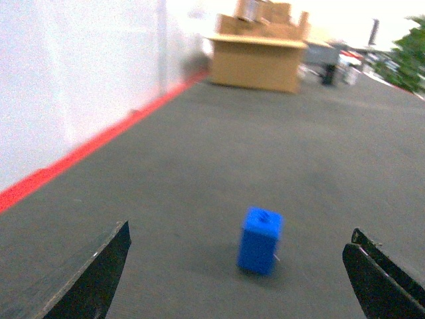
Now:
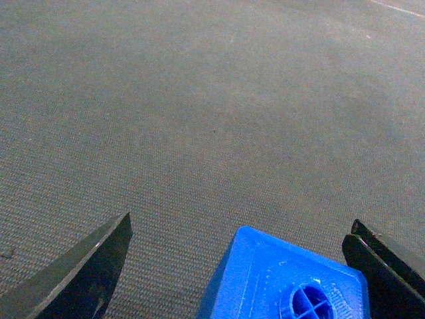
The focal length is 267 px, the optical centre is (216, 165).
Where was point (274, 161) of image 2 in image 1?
[268, 204]
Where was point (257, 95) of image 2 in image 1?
[259, 176]
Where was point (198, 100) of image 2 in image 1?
[231, 181]
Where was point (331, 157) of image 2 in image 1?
[295, 201]
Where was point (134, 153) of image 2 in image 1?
[209, 205]
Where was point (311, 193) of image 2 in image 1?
[284, 215]
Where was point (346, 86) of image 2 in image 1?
[310, 164]
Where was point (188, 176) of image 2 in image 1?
[232, 211]
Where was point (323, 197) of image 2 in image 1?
[289, 216]
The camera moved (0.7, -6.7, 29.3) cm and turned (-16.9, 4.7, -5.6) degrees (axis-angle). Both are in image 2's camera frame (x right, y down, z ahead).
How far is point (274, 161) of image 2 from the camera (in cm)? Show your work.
Same point in image 1: (268, 204)
Lens distortion: small
Without the rotation = (268, 204) rotated by (16.9, -4.7, 5.6) degrees = (245, 129)
Parallax in y = 129 − 161 = -32 px
Pixels from centre = 129 − 165 = -36 px
Depth = (focal length × move down − pixels from centre × move ahead) / parallax = (267 × (-6.7) − (-36) × 29.3) / (-32) = (-1788.9 − (-1054.8)) / (-32) = -734.1 / (-32) = 22.9 cm
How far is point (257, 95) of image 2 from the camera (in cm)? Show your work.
Same point in image 1: (259, 176)
Lens distortion: small
Without the rotation = (259, 176) rotated by (16.9, -4.7, 5.6) degrees = (240, 99)
Parallax in x = 240 − 257 = -17 px
Pixels from centre = 240 − 216 = 24 px
Depth = (focal length × move right − pixels from centre × move ahead) / parallax = (267 × 0.7 − 24 × 29.3) / (-17) = (186.9 − 703.2) / (-17) = -516.3 / (-17) = 30.4 cm
